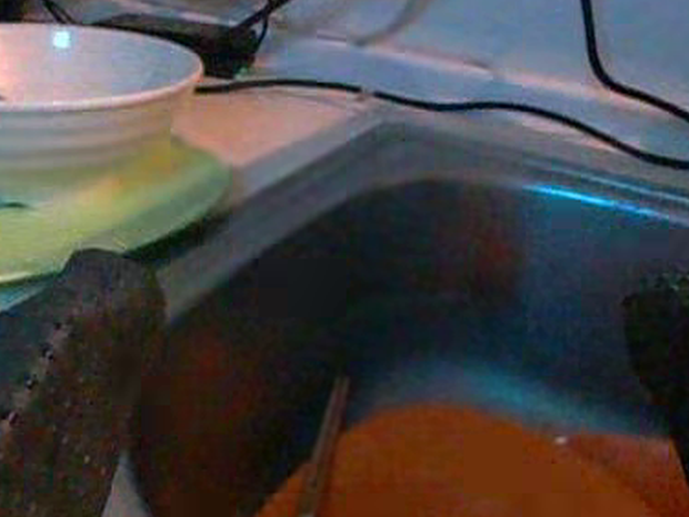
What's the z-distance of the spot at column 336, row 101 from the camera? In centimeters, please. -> 55.2 centimeters.
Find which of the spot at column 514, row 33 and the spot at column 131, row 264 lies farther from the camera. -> The spot at column 514, row 33.
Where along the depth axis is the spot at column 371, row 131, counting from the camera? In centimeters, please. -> 49.6 centimeters.
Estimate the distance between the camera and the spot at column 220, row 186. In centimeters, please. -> 35.3 centimeters.
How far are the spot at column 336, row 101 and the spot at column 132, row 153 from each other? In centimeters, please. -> 25.2 centimeters.
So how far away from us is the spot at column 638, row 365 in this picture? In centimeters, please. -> 9.7 centimeters.
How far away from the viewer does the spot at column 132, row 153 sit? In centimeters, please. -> 32.7 centimeters.
